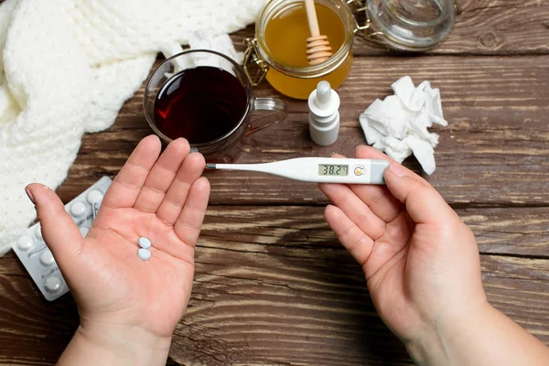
The distance between the camera and the crumpled tissue @ x=405, y=123 comes out to 75.1 cm.
The range from the camera to the glass cup of tea is 73.7 cm.
Looking through the camera, the white spray cap is about 69.5 cm away.
The blister pack of pills @ x=41, y=252 appears at a camera distance of 74.4 cm.
